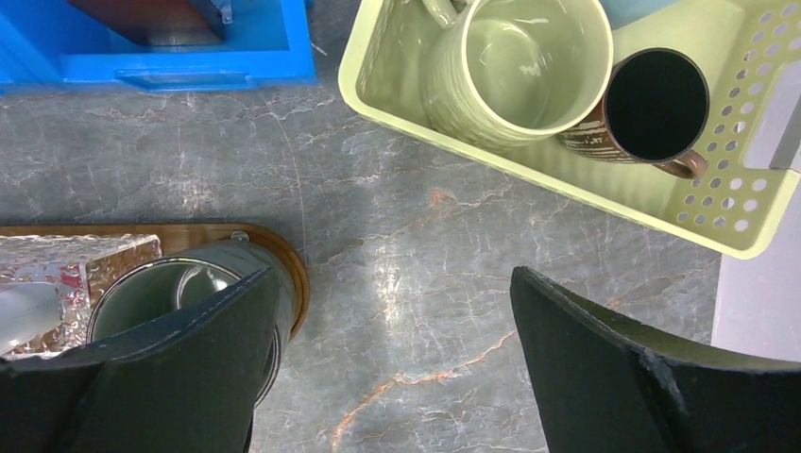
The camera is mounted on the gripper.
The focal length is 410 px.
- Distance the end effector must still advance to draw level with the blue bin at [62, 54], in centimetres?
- 13.5 centimetres
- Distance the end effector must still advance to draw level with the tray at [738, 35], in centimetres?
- 24.5 centimetres
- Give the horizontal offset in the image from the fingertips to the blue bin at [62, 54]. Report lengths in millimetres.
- left: 185 millimetres
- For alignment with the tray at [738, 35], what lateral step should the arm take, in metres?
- right: 0.275 metres
